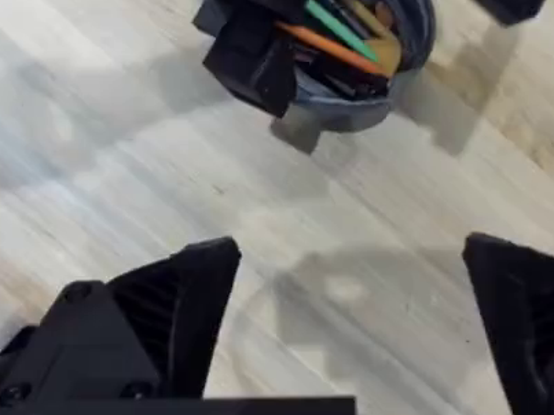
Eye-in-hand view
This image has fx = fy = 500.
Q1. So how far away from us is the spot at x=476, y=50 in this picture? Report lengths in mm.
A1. 453 millimetres

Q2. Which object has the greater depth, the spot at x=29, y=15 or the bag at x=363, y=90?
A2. the spot at x=29, y=15

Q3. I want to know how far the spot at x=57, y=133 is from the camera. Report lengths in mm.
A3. 488 millimetres

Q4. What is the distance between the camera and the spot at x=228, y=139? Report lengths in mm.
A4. 473 millimetres

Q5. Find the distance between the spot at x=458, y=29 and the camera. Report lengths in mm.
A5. 456 millimetres

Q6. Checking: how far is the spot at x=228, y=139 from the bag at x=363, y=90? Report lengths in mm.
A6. 131 millimetres

